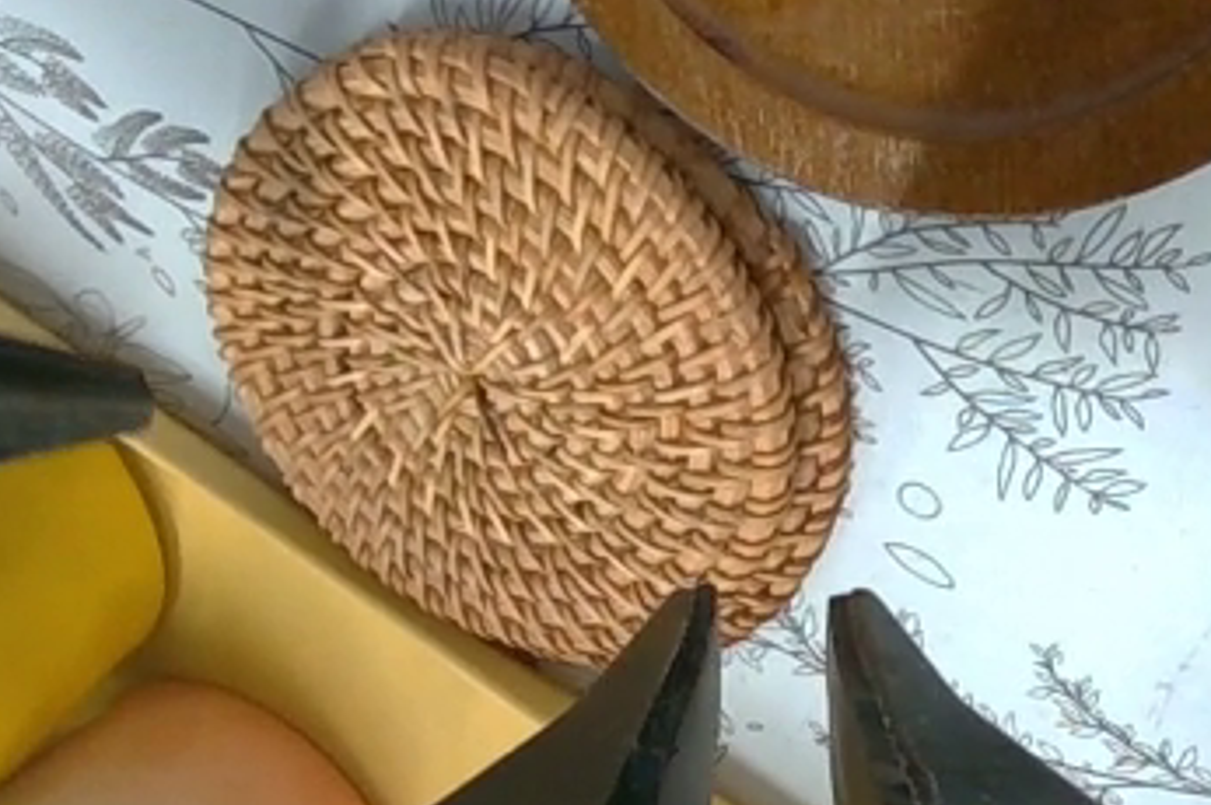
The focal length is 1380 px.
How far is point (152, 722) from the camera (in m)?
0.274
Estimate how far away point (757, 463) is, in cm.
18.5
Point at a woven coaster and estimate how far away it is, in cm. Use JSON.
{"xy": [523, 344], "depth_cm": 19.3}
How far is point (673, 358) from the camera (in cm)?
18.3
